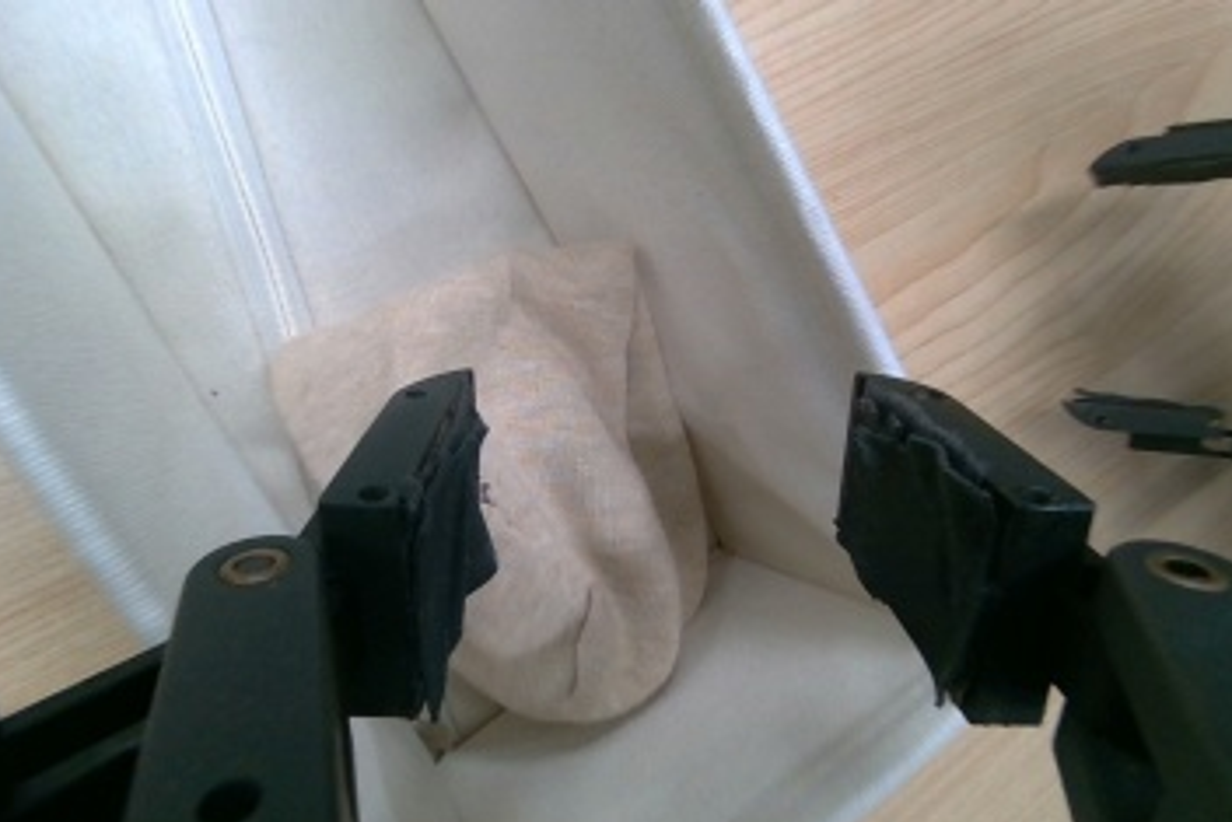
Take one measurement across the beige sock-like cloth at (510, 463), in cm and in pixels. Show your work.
Real span ≈ 10.1 cm
Edges: (436, 288), (616, 714)
Apparent span = √((616 - 436)² + (714 - 288)²) = 462 px
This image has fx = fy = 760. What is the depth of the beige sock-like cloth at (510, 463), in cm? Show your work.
Depth = focal length · real span / apparent span = 760 · 10.1 / 462 = 16.6 cm
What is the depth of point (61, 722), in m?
0.06
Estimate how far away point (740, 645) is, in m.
0.17
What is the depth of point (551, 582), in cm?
15.8
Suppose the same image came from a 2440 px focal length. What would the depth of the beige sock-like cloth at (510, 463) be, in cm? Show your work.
Depth = focal length · real span / apparent span = 2440 · 10.1 / 462 = 53.3 cm
